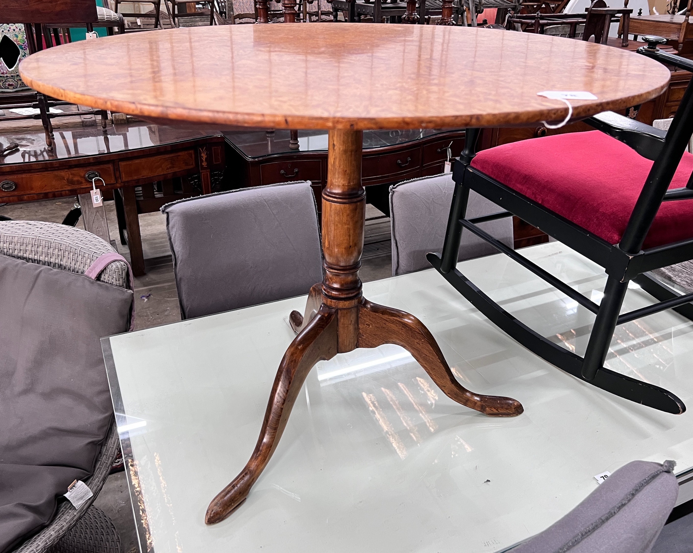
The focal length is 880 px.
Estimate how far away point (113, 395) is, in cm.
170.3
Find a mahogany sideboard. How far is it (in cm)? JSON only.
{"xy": [311, 158], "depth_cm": 296.4}
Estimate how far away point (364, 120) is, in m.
1.20
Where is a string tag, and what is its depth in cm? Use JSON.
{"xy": [565, 100], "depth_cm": 127.0}
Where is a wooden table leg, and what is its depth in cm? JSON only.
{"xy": [344, 321], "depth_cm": 166.4}
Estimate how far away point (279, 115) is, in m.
1.20
